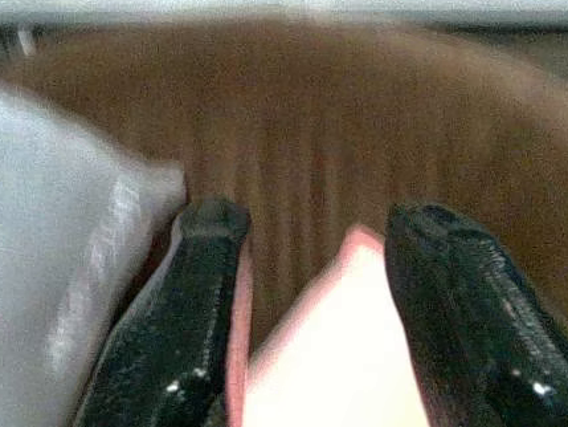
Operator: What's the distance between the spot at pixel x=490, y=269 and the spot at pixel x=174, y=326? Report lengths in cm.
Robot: 4.0 cm.
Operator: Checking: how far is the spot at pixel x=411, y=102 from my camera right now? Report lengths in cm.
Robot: 46.5 cm.
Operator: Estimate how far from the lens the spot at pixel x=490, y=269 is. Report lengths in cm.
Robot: 6.9 cm.
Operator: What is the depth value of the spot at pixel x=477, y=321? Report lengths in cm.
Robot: 6.4 cm.
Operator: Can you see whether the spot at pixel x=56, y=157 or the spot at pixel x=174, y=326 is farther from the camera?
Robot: The spot at pixel x=56, y=157.
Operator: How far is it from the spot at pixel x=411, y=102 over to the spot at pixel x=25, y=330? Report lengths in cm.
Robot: 36.1 cm.
